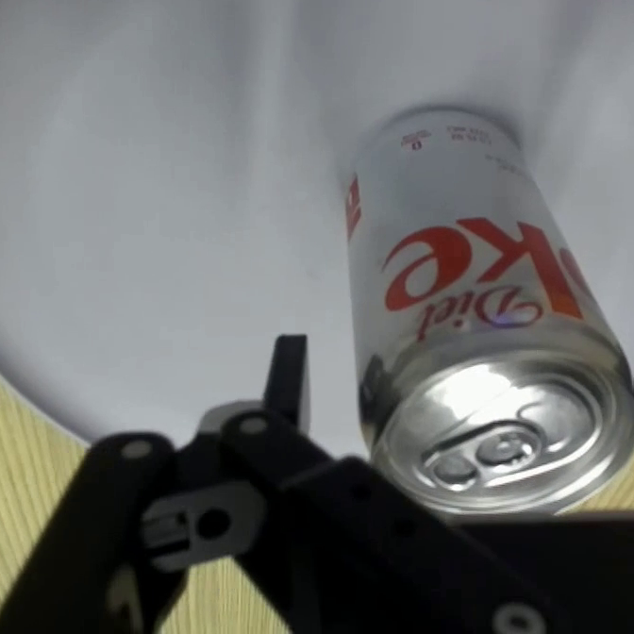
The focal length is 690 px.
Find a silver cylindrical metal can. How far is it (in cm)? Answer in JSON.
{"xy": [493, 396], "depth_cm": 13.1}
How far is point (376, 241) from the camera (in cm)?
16.7
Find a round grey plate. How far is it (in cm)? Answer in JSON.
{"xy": [154, 90], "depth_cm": 20.0}
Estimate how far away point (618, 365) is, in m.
0.133
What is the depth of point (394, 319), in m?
0.144
